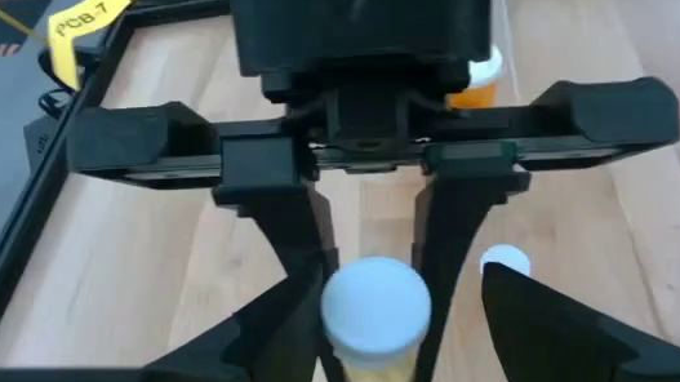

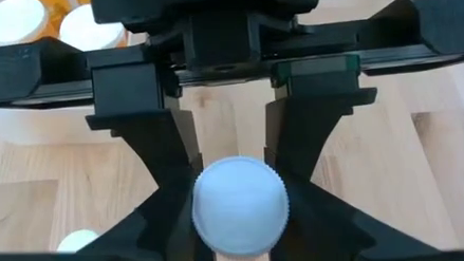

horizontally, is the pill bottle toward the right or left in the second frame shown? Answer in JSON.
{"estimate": "left"}

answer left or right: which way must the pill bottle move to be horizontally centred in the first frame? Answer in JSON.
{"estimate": "left"}

